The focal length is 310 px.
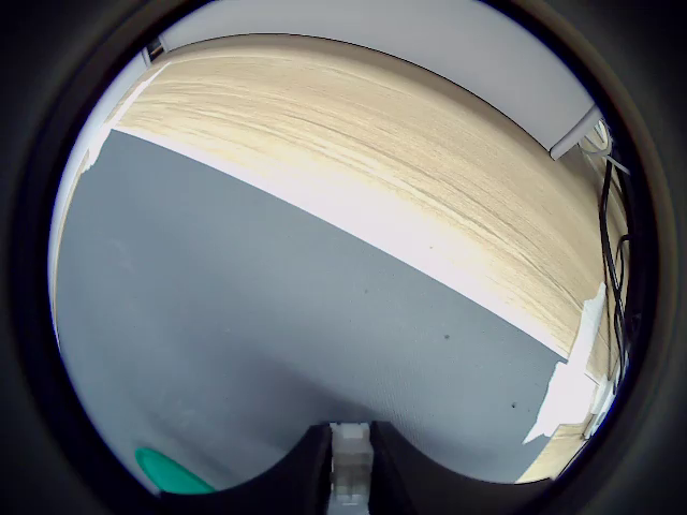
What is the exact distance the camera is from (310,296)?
94mm

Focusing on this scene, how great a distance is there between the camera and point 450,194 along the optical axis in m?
0.100

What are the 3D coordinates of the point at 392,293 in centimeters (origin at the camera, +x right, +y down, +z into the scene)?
(1.4, 0.8, 9.5)

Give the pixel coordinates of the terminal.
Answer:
(350, 465)

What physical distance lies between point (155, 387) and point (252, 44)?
0.192 meters

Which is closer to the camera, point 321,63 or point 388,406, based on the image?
point 388,406

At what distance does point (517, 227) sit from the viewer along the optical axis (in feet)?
0.326

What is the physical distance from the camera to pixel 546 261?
98 millimetres

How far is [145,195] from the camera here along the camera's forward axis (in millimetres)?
99

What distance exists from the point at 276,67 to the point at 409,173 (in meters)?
0.088

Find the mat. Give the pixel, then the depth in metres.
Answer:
(268, 334), 0.092 metres

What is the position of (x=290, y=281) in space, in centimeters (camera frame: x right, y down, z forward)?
(-1.8, 0.5, 9.5)

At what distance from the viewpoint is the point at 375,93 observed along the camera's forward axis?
0.107 meters

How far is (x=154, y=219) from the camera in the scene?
97 millimetres

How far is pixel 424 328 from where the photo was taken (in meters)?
0.093

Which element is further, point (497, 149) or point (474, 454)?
point (497, 149)

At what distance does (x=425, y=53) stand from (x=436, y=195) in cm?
7.7

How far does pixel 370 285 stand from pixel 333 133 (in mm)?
57
